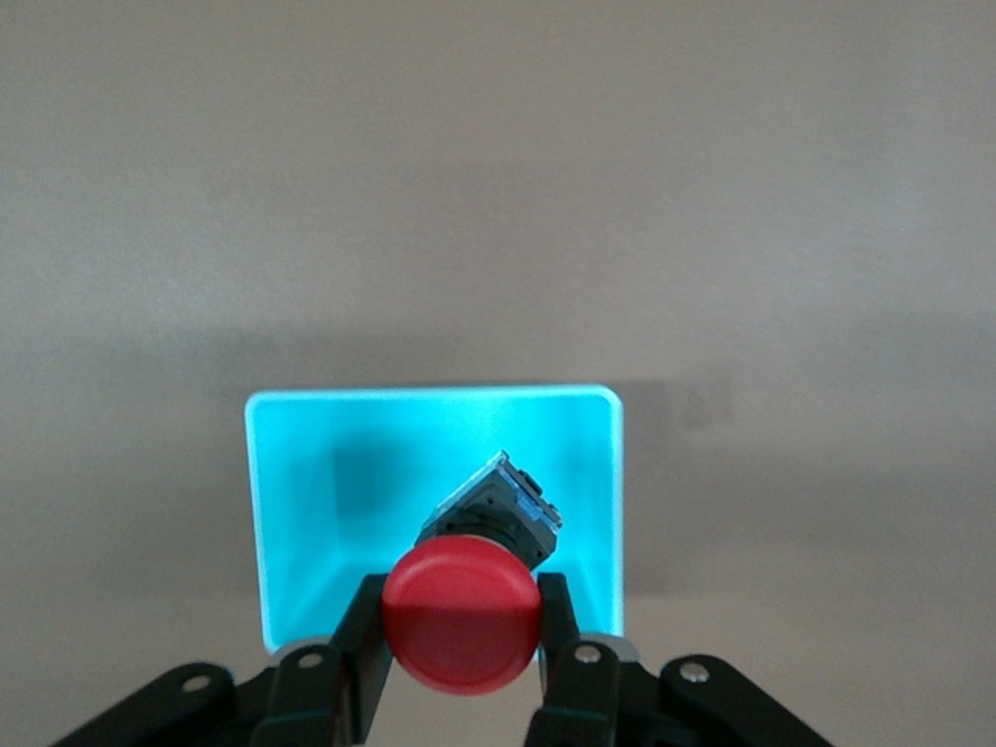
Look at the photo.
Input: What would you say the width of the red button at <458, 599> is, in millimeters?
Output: ~36 mm.
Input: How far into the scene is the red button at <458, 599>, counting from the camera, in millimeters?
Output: ~137 mm.
